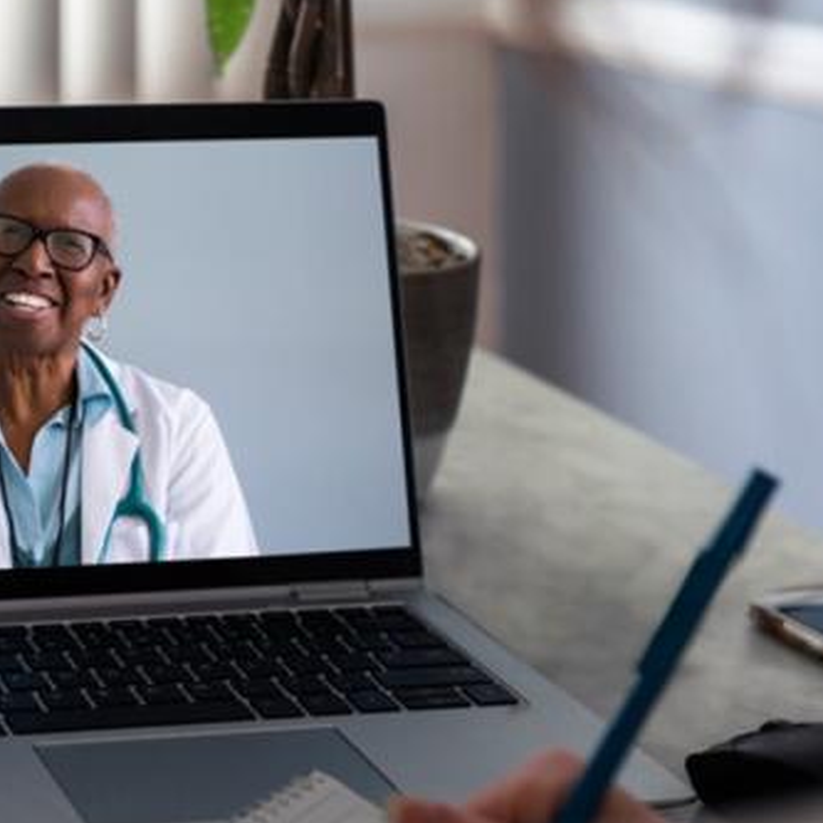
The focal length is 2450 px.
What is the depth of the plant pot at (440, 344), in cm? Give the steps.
Edge pixels: (422, 223), (422, 500)
Real span ≈ 16.5 cm
Apparent span = 500 - 223 = 277 px
Distance from the camera = focal length × real span / apparent span = 2450 × 16.5 / 277 = 145.9 cm
